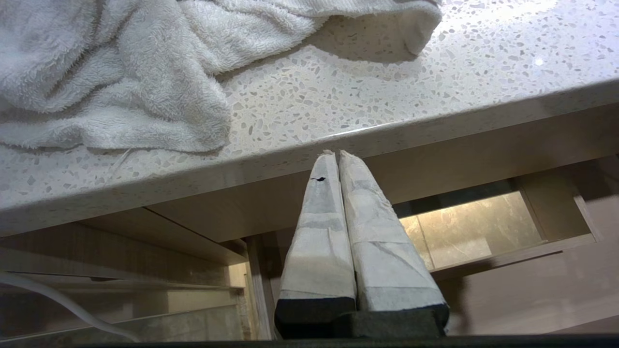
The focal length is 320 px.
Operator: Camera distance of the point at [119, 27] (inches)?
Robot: 6.3 inches
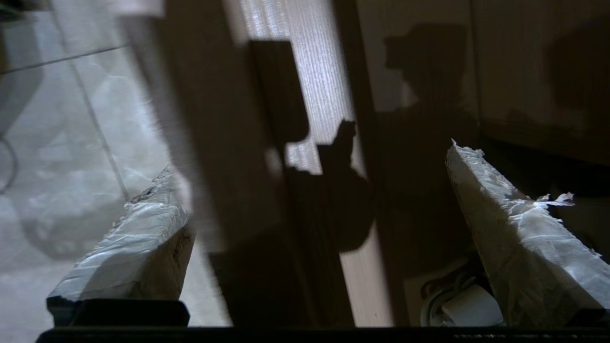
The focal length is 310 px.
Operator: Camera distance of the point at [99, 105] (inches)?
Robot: 18.4 inches
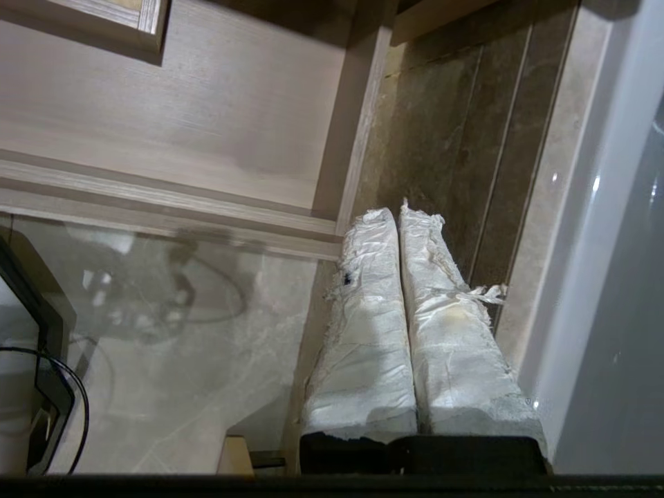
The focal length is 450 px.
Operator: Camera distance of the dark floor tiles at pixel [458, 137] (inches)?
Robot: 22.4 inches
